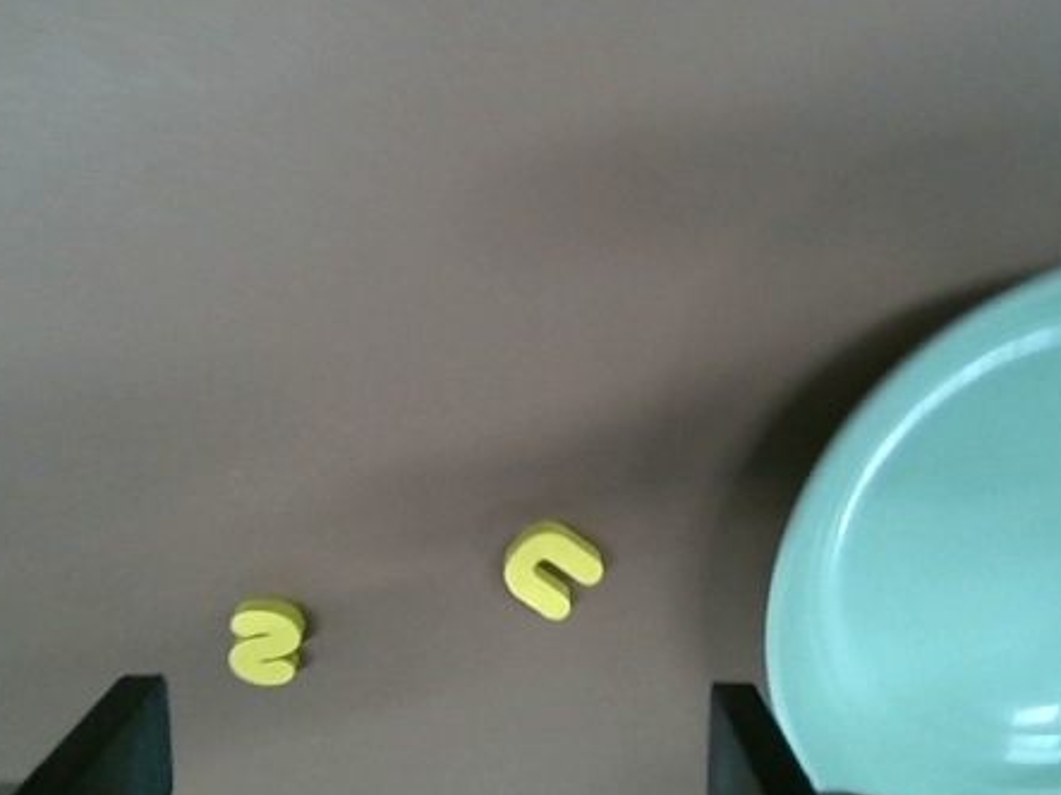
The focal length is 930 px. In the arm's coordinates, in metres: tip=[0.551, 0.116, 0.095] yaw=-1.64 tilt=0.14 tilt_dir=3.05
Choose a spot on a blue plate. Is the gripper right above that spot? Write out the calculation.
Blue plate: at (1021, 595)
Where the gripper would land: (467, 488)
Error right in the image ≈ 0.160 m
Error up in the image ≈ -0.034 m
Image right, in the arm's axes = (cos(yaw), sin(yaw)) = (cos(-1.64), sin(-1.64)) = (-0.069, -0.998)
Image up, in the arm's axes = (-sin(yaw), cos(yaw)) = (0.998, -0.069)
Move = error right · image right + error up · image up = 0.160 · (-0.069, -0.998) + (-0.034) · (0.998, -0.069) = (-0.045, -0.157) m
Target = tip + move = (0.551, 0.116) + (-0.045, -0.157) = (0.506, -0.041) m
Length of the move = √((-0.045)² + (-0.157)²) = 0.163 m
Lined up (within 0.02 m)? 0.163 ≥ 0.02, so no
